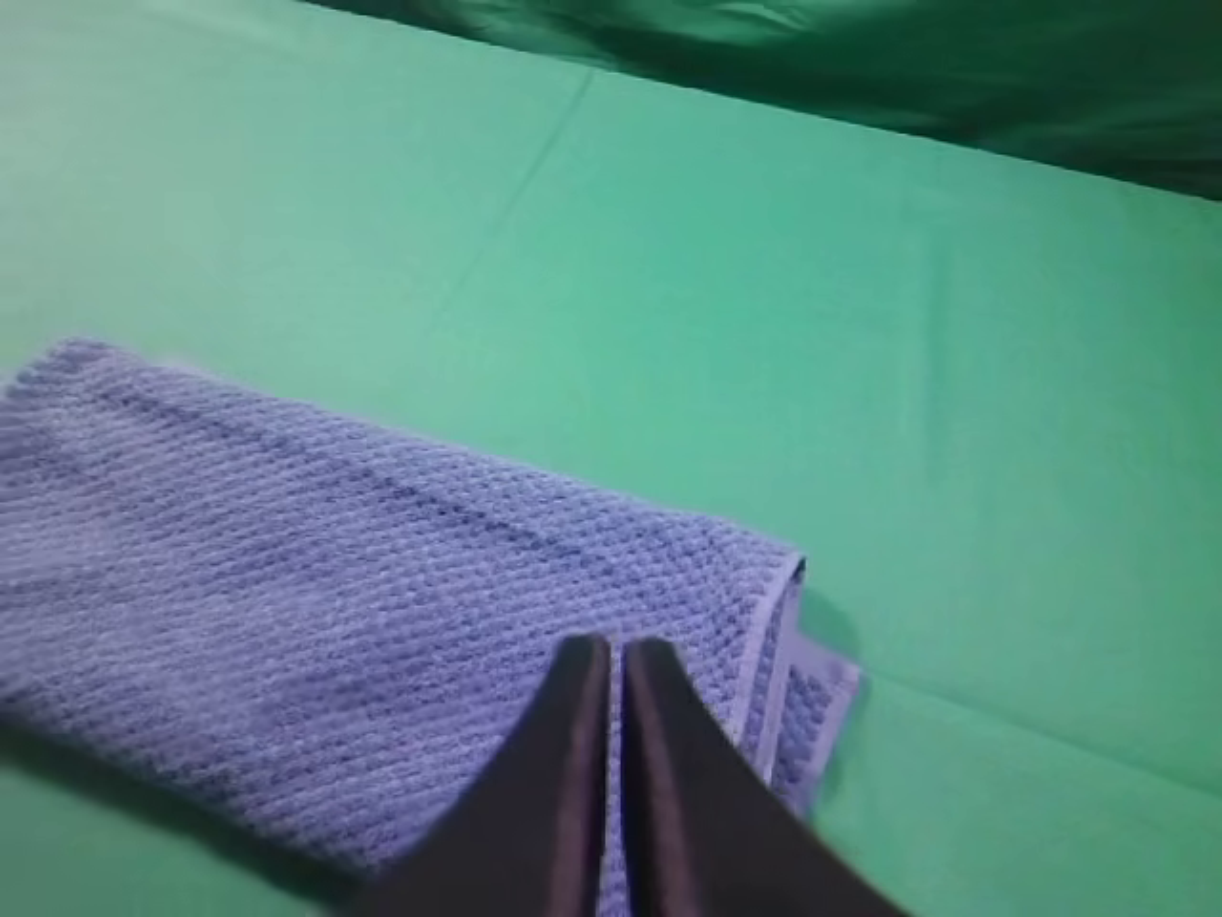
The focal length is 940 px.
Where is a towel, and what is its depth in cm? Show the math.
Pixel: (291, 610)
Opposite edges: (330, 859), (448, 446)
Apparent size = sqrt((448 - 330)^2 + (859 - 446)^2) = 430 px
Actual size ≈ 18.0 cm
Distance from the camera = focal length * actual size / apparent size = 940 * 18.0 / 430 = 39.3 cm
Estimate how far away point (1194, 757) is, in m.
0.386
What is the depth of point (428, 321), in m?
0.537
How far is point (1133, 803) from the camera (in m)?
0.378
